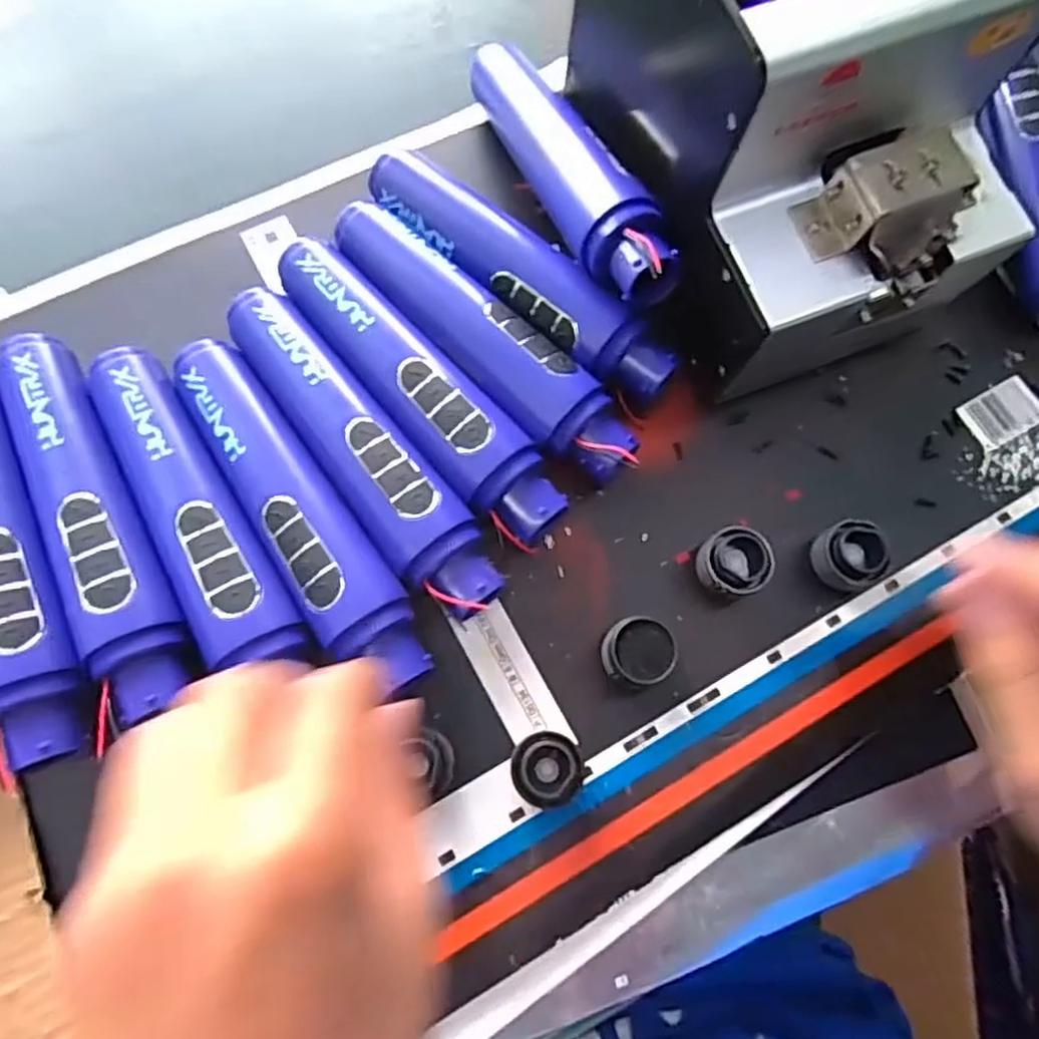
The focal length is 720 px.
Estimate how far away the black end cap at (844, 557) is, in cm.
32.1
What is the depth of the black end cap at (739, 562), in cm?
32.0
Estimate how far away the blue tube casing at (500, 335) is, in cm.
33.4
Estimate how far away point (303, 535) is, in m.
0.291
